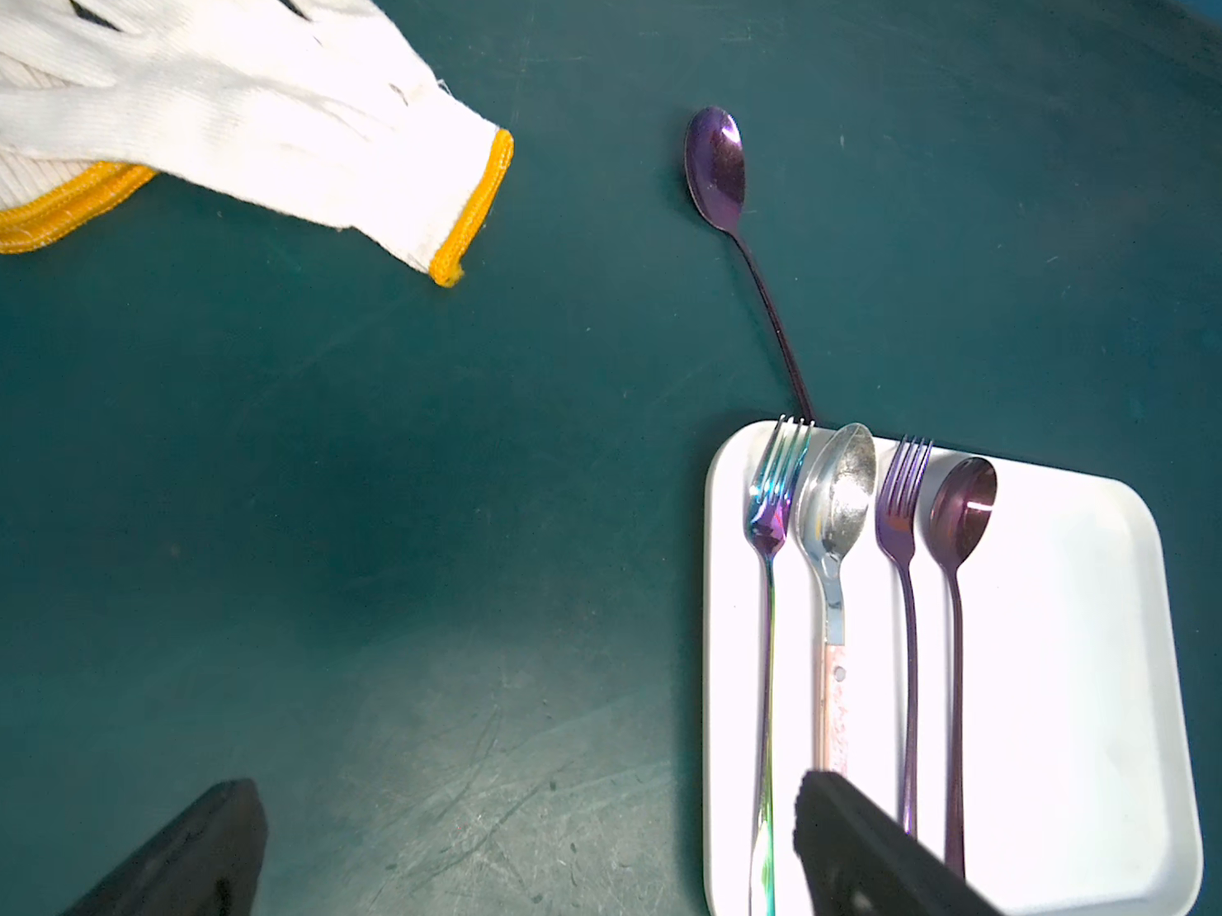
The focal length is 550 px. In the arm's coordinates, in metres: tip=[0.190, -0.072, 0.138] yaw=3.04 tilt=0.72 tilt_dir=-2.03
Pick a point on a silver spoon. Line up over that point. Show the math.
Silver spoon: pixel (837, 498)
Going straight down, the gripper lands at: (438, 654)
Error right in the picture ≈ 0.176 m
Error up in the picture ≈ 0.059 m
Picture right, in the arm's axes = (cos(yaw), sin(yaw)) = (cos(3.04), sin(3.04)) = (-0.995, 0.101)
Picture up, in the arm's axes = (-sin(yaw), cos(yaw)) = (-0.101, -0.995)
Move = error right * picture right + error up * picture up = 0.176 * (-0.995, 0.101) + 0.059 * (-0.101, -0.995) = (-0.181, -0.041) m
Goal = tip + move = (0.190, -0.072) + (-0.181, -0.041) = (0.009, -0.113) m
Distance to move = sqrt((-0.181)^2 + (-0.041)^2) = 0.186 m
Lined up before moving (within 0.02 m)? 0.186 >= 0.02, so no
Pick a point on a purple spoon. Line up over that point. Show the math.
Purple spoon: pixel (958, 507)
Going straight down, the gripper lands at: (438, 654)
Error right in the picture ≈ 0.256 m
Error up in the picture ≈ 0.057 m
Picture right, in the arm's axes = (cos(yaw), sin(yaw)) = (cos(3.04), sin(3.04)) = (-0.995, 0.101)
Picture up, in the arm's axes = (-sin(yaw), cos(yaw)) = (-0.101, -0.995)
Move = error right * picture right + error up * picture up = 0.256 * (-0.995, 0.101) + 0.057 * (-0.101, -0.995) = (-0.260, -0.031) m
Goal = tip + move = (0.190, -0.072) + (-0.260, -0.031) = (-0.070, -0.103) m
Distance to move = sqrt((-0.260)^2 + (-0.031)^2) = 0.262 m
Lined up before moving (within 0.02 m)? 0.262 >= 0.02, so no
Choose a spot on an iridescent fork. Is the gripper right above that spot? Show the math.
Iridescent fork: pixel (769, 516)
Going straight down, the gripper lands at: (438, 654)
Error right in the picture ≈ 0.148 m
Error up in the picture ≈ 0.052 m
Picture right, in the arm's axes = (cos(yaw), sin(yaw)) = (cos(3.04), sin(3.04)) = (-0.995, 0.101)
Picture up, in the arm's axes = (-sin(yaw), cos(yaw)) = (-0.101, -0.995)
Move = error right * picture right + error up * picture up = 0.148 * (-0.995, 0.101) + 0.052 * (-0.101, -0.995) = (-0.153, -0.037) m
Goal = tip + move = (0.190, -0.072) + (-0.153, -0.037) = (0.037, -0.109) m
Distance to move = sqrt((-0.153)^2 + (-0.037)^2) = 0.157 m
Lined up (within 0.02 m)? 0.157 >= 0.02, so no
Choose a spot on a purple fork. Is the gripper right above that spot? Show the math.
Purple fork: pixel (901, 498)
Going straight down, the gripper lands at: (438, 654)
Error right in the picture ≈ 0.231 m
Error up in the picture ≈ 0.062 m
Picture right, in the arm's axes = (cos(yaw), sin(yaw)) = (cos(3.04), sin(3.04)) = (-0.995, 0.101)
Picture up, in the arm's axes = (-sin(yaw), cos(yaw)) = (-0.101, -0.995)
Move = error right * picture right + error up * picture up = 0.231 * (-0.995, 0.101) + 0.062 * (-0.101, -0.995) = (-0.236, -0.038) m
Goal = tip + move = (0.190, -0.072) + (-0.236, -0.038) = (-0.046, -0.110) m
Distance to move = sqrt((-0.236)^2 + (-0.038)^2) = 0.239 m
Lined up (within 0.02 m)? 0.239 >= 0.02, so no
